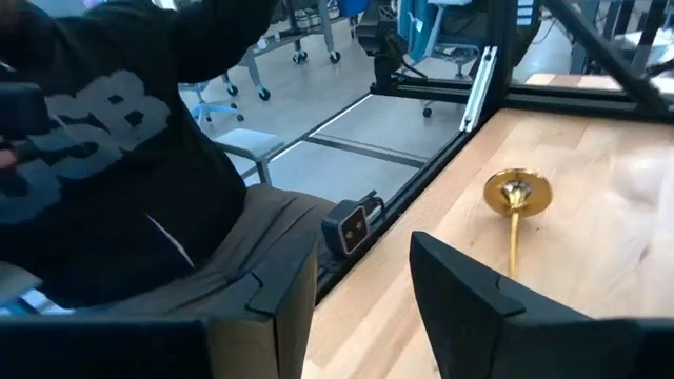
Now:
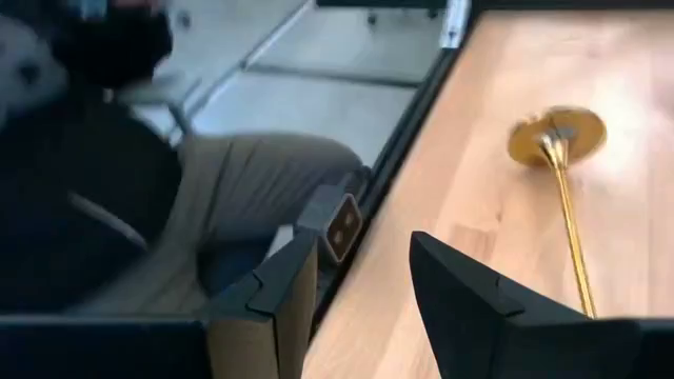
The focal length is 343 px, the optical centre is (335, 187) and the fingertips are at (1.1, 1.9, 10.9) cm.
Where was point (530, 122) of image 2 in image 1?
[500, 173]
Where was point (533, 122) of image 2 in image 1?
[502, 173]
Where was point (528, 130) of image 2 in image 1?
[497, 179]
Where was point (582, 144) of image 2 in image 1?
[538, 199]
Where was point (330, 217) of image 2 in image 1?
[344, 218]
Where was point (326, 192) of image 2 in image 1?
[346, 203]
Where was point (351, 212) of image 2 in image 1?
[361, 220]
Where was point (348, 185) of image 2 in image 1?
[362, 203]
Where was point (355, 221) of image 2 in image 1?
[364, 228]
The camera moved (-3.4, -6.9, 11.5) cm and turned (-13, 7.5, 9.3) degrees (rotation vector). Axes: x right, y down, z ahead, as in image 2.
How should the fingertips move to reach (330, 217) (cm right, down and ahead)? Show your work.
Same point in image 1: (344, 218)
Lens distortion: small
With the camera's turn undone = (344, 218) rotated by (13, -7.5, -9.3) degrees = (297, 142)
Shift in y = 142 − 217 = -75 px
Pixels from centre = 142 − 187 = -45 px
Depth = (focal length × move down − pixels from centre × move ahead) / shift = (343 × (-6.9) − (-45) × 11.5) / (-75) = (-2366.7 − (-517.5)) / (-75) = -1849.2 / (-75) = 24.7 cm
Right of the camera = (x − centre x) × depth / focal length = (330 − 335) × 24.7 / 343 = -0.4 cm
Down from the camera = (y − centre y) × depth / focal length = (217 − 187) × 24.7 / 343 = 2.2 cm
Offset = (right, down, depth) − fingertips = (-0.4, 2.2, 24.7) − (1.1, 1.9, 10.9) = (-1.5, 0.3, 13.8) cm
Between the fingers? no
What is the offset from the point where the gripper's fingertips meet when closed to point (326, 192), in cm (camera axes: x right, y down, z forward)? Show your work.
Same point in image 1: (346, 203)
Lens distortion: small
With the camera's turn undone = (346, 203) rotated by (13, -7.5, -9.3) degrees = (297, 126)
Shift in y = 126 − 192 = -66 px
Pixels from centre = 126 − 187 = -61 px
Depth = (focal length × move down − pixels from centre × move ahead) / shift = (343 × (-6.9) − (-61) × 11.5) / (-66) = (-2366.7 − (-701.5)) / (-66) = -1665.2 / (-66) = 25.2 cm
Right of the camera = (x − centre x) × depth / focal length = (326 − 335) × 25.2 / 343 = -0.7 cm
Down from the camera = (y − centre y) × depth / focal length = (192 − 187) × 25.2 / 343 = 0.4 cm
Offset = (right, down, depth) − fingertips = (-0.7, 0.4, 25.2) − (1.1, 1.9, 10.9) = (-1.8, -1.5, 14.3) cm
Between the fingers? no
